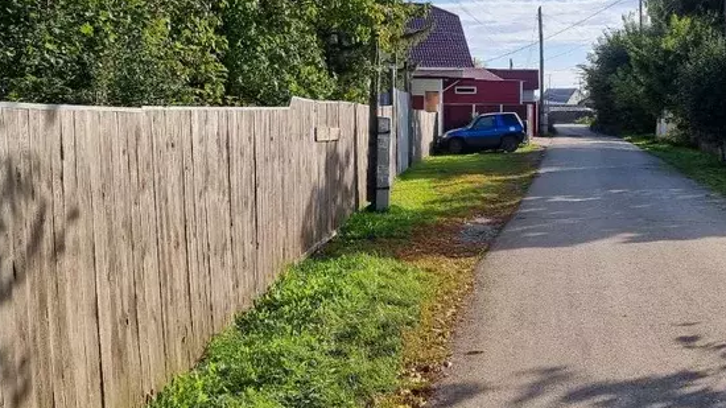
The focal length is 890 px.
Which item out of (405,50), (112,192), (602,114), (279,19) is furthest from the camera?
(602,114)

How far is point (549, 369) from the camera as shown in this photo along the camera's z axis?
6.18m

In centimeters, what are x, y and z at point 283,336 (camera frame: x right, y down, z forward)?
(-59, 98, 679)

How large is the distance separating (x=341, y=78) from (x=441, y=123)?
73.9 feet

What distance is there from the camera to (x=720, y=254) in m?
10.4

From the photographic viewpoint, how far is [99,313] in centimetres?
480

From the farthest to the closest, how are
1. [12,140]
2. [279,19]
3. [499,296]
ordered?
[279,19] > [499,296] > [12,140]

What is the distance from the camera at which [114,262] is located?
500 centimetres

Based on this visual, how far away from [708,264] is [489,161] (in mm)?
18351

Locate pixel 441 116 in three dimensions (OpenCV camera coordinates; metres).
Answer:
(3.59, -3.98, 40.32)

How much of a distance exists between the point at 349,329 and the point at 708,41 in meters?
23.9

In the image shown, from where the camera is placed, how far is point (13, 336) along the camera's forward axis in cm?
397

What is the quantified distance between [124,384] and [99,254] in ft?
2.60

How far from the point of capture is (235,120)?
7.36 metres

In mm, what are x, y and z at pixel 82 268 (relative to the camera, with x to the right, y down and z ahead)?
(-1419, 322, 4633)

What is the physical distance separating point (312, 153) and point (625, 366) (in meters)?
5.44

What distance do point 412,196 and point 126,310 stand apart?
41.1ft

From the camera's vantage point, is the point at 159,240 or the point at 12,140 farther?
the point at 159,240

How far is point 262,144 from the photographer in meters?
8.27

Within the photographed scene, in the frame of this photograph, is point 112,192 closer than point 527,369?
Yes

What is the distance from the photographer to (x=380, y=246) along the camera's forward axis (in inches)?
443

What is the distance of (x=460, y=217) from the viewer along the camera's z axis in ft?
47.7

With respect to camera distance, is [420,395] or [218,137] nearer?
[420,395]
